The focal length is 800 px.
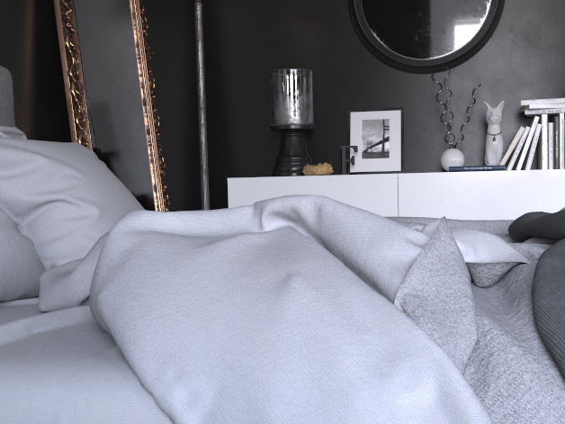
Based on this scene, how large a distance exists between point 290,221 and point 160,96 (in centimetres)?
359

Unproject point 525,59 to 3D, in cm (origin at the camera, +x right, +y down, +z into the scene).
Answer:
(142, -89, 463)

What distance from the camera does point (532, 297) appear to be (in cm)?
116

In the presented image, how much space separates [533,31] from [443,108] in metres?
0.67

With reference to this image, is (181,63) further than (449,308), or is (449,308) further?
(181,63)

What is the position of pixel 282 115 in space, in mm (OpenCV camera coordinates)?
(0, -557, 4658)

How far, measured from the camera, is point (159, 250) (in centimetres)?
131

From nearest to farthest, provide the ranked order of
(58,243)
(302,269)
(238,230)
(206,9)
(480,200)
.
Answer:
(302,269) < (238,230) < (58,243) < (480,200) < (206,9)

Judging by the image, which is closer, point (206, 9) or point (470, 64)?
point (470, 64)

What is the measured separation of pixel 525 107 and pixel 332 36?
4.12 feet

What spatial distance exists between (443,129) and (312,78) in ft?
2.81

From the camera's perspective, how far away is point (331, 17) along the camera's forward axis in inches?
192

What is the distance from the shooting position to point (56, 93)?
3.66 meters

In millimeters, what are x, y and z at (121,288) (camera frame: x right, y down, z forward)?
(-250, 119, 1251)

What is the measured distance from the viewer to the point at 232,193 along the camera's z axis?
4.37 metres

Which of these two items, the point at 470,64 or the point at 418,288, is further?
the point at 470,64

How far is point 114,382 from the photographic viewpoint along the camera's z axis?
3.71ft

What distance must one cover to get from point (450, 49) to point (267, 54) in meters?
1.11

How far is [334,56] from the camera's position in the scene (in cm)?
488

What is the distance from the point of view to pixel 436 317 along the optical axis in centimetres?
108

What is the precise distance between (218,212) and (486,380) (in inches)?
25.5

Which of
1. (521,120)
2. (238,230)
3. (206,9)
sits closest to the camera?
(238,230)

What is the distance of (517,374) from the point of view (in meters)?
0.97
